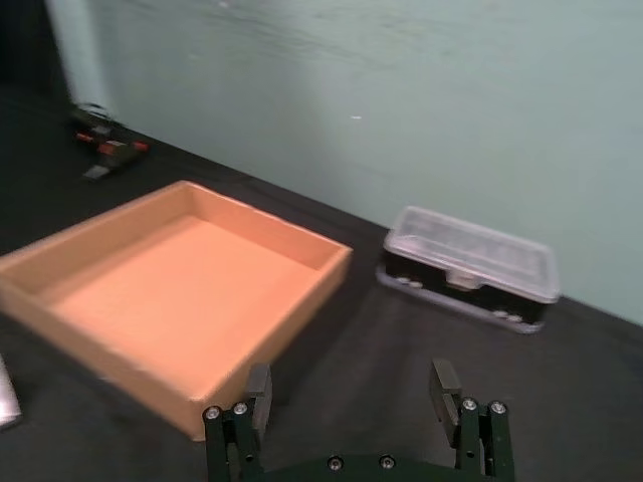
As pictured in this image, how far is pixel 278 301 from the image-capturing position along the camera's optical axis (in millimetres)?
353

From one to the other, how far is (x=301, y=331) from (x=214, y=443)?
0.21 metres

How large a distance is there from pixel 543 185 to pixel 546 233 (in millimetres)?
85

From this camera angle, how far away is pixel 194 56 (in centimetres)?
85.7

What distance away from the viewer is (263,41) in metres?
0.76

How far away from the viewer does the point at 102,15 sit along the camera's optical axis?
3.072 feet

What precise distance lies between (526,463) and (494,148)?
19.84 inches

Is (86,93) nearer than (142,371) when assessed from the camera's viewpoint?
No

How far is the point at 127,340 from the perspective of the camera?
0.962ft

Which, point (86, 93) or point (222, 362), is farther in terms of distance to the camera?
point (86, 93)

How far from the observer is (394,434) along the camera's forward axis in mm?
266

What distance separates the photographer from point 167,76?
0.92 m

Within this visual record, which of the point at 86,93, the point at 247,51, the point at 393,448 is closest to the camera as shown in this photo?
the point at 393,448

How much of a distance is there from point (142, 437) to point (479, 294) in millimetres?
294

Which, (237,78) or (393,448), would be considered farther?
(237,78)

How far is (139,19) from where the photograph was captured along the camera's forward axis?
2.919 feet

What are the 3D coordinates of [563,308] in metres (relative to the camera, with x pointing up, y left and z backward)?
(-0.070, -0.254, -0.411)

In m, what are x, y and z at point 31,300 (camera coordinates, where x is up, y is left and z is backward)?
(-0.040, 0.195, -0.265)

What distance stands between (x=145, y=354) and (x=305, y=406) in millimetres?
122

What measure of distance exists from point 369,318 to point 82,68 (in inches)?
40.82

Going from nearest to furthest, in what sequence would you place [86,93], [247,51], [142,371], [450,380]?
[450,380], [142,371], [247,51], [86,93]

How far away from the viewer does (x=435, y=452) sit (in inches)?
10.22

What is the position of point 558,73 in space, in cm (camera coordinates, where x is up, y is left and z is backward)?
(23.9, -33.7, -55.6)
